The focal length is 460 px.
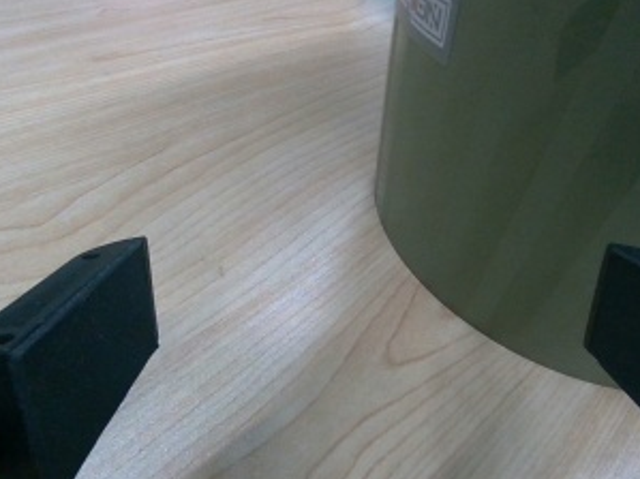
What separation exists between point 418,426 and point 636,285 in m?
0.069

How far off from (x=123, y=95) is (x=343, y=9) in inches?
7.37

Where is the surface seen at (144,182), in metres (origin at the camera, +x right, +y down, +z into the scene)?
(-0.069, -0.022, 0.183)

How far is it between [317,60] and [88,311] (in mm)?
236

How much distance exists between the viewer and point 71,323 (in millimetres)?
67

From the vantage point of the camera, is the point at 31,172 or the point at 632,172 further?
the point at 31,172

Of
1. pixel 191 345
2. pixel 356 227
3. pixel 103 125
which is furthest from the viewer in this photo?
pixel 103 125

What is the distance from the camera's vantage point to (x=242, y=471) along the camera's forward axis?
0.112m

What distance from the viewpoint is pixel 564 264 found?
0.380 feet

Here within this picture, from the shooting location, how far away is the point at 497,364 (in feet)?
0.461

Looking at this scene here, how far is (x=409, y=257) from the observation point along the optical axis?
0.162 meters

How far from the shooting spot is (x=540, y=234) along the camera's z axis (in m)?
0.116

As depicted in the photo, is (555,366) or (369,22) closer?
(555,366)

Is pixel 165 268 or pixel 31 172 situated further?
pixel 31 172

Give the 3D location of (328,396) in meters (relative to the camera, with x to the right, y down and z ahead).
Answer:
(0.002, 0.044, 0.128)

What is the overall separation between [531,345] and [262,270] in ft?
0.290

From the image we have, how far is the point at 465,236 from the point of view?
0.134m

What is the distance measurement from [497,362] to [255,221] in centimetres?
9.6

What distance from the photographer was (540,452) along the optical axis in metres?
0.122

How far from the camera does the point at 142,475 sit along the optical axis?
10.9cm

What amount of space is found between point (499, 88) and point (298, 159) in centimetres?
11.0

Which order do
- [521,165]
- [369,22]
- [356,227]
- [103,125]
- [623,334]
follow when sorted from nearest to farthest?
[623,334], [521,165], [356,227], [103,125], [369,22]

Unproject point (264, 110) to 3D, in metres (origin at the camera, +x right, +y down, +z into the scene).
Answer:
(-0.027, -0.064, 0.229)
